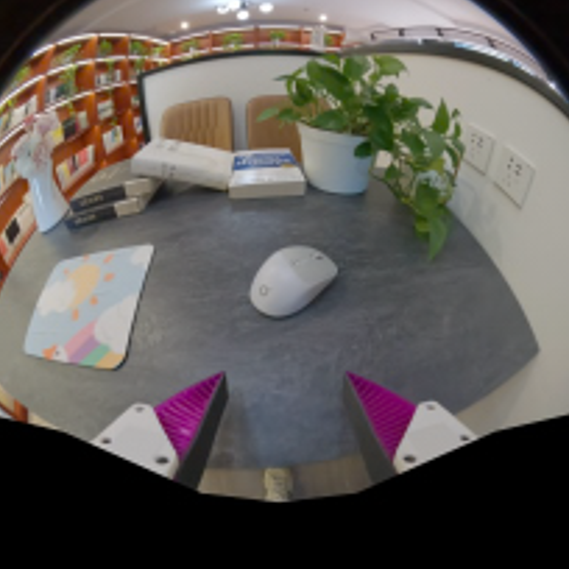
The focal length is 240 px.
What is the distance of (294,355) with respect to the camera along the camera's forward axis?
230mm

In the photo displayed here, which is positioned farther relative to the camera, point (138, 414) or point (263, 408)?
point (263, 408)

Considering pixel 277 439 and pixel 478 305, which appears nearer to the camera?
pixel 277 439

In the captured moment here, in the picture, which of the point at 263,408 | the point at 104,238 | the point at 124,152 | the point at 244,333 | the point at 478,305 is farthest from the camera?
the point at 124,152

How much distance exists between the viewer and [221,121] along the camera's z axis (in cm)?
103.8

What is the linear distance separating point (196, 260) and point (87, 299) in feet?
0.589

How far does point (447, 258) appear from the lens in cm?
33.3

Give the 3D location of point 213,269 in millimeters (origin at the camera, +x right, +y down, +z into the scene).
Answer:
(-92, -20, 306)

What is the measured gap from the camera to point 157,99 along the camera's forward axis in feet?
3.107

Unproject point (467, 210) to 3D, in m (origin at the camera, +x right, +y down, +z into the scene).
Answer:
(0.401, -0.159, 0.400)

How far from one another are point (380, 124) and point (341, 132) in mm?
77

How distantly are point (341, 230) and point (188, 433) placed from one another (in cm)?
34.4

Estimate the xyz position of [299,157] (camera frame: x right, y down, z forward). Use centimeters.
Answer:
(7.1, -56.6, 98.6)

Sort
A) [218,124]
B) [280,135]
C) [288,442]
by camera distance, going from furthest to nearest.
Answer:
[218,124] > [280,135] > [288,442]

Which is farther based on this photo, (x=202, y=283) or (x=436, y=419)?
(x=202, y=283)

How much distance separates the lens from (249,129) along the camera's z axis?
2.859ft

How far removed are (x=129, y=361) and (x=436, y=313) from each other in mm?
363

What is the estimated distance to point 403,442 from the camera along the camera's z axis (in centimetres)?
7.1

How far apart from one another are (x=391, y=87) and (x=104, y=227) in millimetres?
592

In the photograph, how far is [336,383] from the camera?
210 mm

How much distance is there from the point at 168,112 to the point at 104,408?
137.6cm

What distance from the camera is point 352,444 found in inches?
6.68

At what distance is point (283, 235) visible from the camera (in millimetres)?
354
